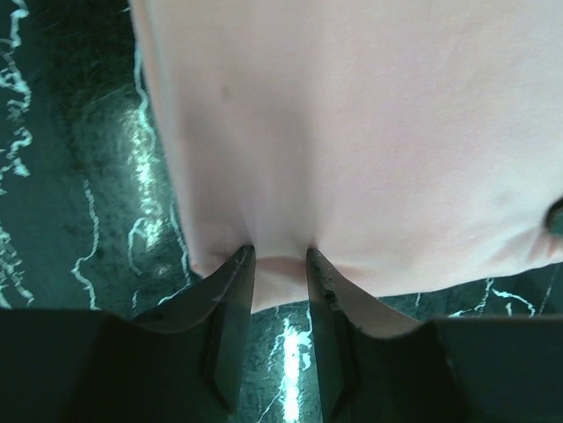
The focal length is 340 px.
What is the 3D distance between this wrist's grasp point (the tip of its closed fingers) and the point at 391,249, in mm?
53

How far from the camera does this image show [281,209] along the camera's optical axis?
14.6 centimetres

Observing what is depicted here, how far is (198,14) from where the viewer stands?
0.371 feet

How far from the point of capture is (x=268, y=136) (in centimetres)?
13.3

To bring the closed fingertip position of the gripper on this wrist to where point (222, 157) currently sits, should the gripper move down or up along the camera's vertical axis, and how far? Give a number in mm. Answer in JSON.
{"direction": "up", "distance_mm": 42}

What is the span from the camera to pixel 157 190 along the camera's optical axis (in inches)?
5.51

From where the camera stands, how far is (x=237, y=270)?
0.113m

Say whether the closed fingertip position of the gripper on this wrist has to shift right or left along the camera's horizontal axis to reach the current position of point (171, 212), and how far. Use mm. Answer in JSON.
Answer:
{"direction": "left", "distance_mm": 45}

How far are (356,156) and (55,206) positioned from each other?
12.3 cm

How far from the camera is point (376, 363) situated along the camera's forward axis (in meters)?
0.047

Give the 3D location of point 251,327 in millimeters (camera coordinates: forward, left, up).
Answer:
(174, 16, -57)

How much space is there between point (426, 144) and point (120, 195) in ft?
0.418

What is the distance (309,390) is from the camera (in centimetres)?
19.8

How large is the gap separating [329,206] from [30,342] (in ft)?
0.406

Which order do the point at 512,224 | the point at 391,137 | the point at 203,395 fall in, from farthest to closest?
the point at 512,224 → the point at 391,137 → the point at 203,395

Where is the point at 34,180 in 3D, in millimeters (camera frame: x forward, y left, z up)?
(131, 96, 13)

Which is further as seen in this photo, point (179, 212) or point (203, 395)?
point (179, 212)

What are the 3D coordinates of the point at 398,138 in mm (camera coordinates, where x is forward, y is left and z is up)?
(140, -48, 31)

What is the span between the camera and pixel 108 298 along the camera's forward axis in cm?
15.5

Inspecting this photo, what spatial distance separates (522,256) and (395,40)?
0.125 m

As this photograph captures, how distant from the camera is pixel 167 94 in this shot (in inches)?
4.88

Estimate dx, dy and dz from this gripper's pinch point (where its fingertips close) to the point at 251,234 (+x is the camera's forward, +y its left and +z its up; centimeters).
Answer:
(0.1, 1.2, 1.1)

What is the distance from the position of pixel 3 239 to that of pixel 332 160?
137mm

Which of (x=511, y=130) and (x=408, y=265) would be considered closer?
(x=511, y=130)

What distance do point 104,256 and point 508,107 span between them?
180 millimetres

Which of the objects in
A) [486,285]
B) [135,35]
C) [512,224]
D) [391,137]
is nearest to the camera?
[135,35]

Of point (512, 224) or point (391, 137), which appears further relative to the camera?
point (512, 224)
